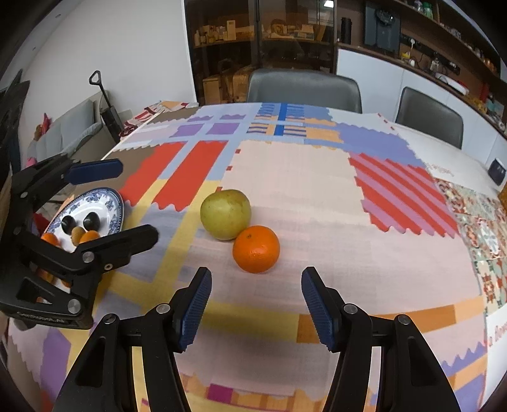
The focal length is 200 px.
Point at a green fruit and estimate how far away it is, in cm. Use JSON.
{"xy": [226, 212], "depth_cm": 16.9}
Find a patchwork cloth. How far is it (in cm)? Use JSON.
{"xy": [352, 206], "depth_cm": 22.3}
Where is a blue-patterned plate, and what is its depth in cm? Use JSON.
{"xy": [103, 201], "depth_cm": 23.9}
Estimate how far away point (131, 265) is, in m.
0.179
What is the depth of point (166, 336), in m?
0.061
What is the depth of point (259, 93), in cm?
52.8
